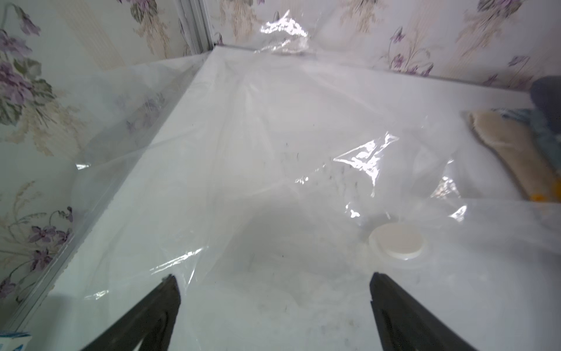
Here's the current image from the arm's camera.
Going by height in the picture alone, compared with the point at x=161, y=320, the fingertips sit higher.
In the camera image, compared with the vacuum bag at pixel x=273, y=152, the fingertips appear lower.
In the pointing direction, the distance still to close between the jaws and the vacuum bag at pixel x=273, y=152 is 19.5 centimetres.
